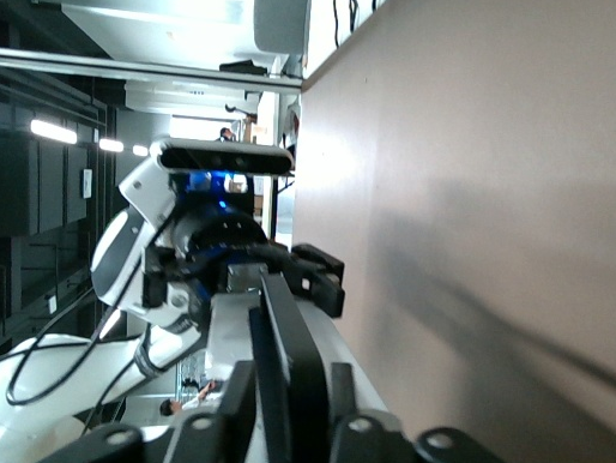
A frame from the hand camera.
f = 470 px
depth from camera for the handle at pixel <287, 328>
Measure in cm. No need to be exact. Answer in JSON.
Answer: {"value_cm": 16}
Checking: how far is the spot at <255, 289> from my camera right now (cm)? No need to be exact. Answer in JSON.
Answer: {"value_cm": 27}
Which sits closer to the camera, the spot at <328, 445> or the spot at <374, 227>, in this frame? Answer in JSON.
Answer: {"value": "spot at <328, 445>"}
